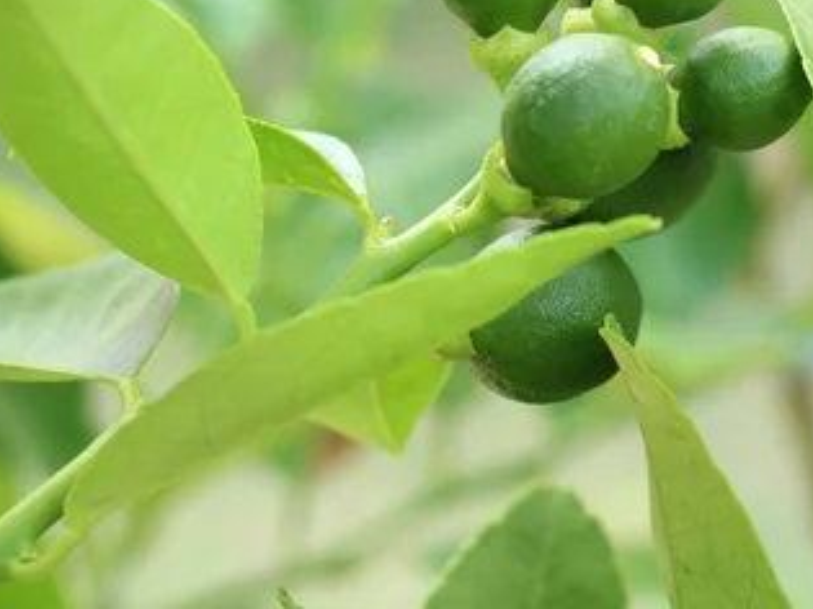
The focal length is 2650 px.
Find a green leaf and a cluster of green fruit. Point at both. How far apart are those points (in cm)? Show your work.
Green leaf: pixel (316, 365), depth ≈ 27.7 cm
Cluster of green fruit: pixel (605, 86), depth ≈ 28.6 cm
Difference in the image plane ≈ 4.2 cm
Depth difference = 28.6 − 27.7 = 0.9 cm
Distance = √(difference in the image plane² + depth difference²) = √(4.2² + 0.9²) = 4.3 cm
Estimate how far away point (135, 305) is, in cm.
31.7
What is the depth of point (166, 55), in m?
0.29
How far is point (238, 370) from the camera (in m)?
0.28
